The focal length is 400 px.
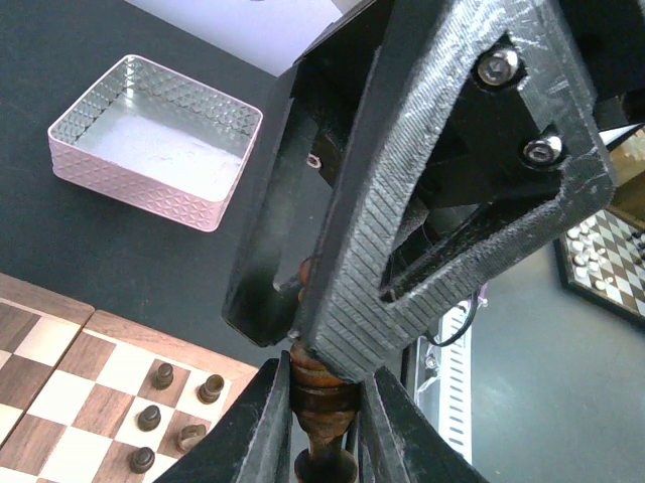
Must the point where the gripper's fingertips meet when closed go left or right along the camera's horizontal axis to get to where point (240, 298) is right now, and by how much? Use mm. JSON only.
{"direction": "left", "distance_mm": 21}

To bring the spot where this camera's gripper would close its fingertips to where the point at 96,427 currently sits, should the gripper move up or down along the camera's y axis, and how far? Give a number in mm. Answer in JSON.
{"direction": "down", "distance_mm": 93}

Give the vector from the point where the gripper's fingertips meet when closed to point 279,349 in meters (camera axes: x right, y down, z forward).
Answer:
(-0.043, 0.068, 0.283)

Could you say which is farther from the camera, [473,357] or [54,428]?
[473,357]

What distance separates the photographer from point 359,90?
118 millimetres

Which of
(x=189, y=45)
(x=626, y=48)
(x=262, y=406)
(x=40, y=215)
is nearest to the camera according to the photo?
(x=262, y=406)

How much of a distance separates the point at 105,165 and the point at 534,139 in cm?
38.1

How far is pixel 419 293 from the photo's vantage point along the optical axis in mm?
76

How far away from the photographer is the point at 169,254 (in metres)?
0.390

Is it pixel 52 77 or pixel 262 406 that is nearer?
pixel 262 406

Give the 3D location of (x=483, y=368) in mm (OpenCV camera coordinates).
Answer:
(189, 148, 466)

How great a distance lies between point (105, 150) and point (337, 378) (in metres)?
0.445

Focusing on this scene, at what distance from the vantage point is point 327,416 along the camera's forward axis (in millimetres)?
80

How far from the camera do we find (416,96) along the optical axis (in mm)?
66

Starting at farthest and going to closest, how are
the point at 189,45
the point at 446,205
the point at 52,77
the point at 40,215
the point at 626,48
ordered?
the point at 189,45 > the point at 52,77 > the point at 40,215 > the point at 446,205 > the point at 626,48

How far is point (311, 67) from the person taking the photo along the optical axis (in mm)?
116

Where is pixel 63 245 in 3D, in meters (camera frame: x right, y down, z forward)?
(-0.236, 0.001, 0.354)

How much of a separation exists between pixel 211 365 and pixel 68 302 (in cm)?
12.1

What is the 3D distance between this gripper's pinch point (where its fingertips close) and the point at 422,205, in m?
0.069

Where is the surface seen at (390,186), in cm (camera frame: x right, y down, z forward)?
(1.1, -1.0, 6.8)

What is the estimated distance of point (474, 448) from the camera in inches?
15.84

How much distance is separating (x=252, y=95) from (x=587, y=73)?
565 millimetres

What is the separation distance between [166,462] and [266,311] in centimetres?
23.9

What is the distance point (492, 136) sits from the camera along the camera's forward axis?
8.5 cm

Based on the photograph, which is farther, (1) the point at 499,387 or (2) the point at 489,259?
(1) the point at 499,387

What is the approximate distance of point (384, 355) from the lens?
74mm
